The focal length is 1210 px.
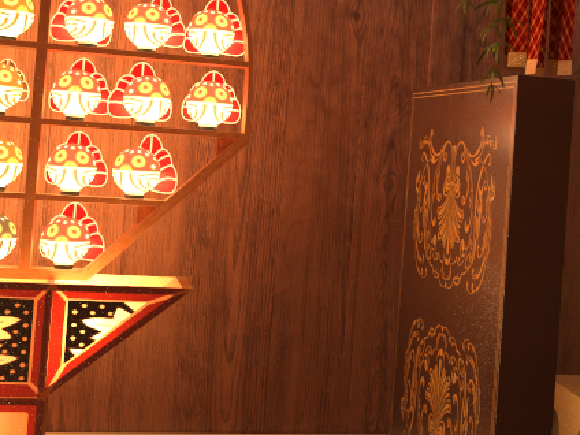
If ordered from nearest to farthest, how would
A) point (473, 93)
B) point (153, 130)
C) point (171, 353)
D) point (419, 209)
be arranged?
point (473, 93) → point (419, 209) → point (153, 130) → point (171, 353)

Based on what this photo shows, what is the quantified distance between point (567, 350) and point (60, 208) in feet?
6.35

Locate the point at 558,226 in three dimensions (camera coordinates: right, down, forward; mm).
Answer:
(639, 24, 2845)

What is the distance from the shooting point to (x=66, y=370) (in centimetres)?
359

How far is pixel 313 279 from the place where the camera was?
4442 mm

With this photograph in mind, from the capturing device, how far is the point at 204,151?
436 centimetres

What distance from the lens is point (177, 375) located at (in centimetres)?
439

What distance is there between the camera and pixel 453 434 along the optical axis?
3102 mm

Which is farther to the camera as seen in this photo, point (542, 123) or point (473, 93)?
point (473, 93)

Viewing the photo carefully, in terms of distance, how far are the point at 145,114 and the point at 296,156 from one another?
836 mm

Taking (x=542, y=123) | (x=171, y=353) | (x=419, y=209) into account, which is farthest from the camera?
(x=171, y=353)

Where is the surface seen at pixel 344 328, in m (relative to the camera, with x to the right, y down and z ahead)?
(0.20, 0.41, 4.47)

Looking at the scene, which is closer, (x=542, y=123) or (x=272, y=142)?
(x=542, y=123)

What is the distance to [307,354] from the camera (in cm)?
445

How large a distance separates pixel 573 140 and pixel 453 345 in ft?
5.55

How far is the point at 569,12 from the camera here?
116 inches

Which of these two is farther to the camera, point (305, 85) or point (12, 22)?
point (305, 85)

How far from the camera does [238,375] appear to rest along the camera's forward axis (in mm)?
4423

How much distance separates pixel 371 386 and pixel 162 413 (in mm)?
745

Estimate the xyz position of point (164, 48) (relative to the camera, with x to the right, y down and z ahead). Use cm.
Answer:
(-43, -59, 432)

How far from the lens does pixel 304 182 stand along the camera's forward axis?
174 inches

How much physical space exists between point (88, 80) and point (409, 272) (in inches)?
43.5

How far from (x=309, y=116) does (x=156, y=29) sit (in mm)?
881
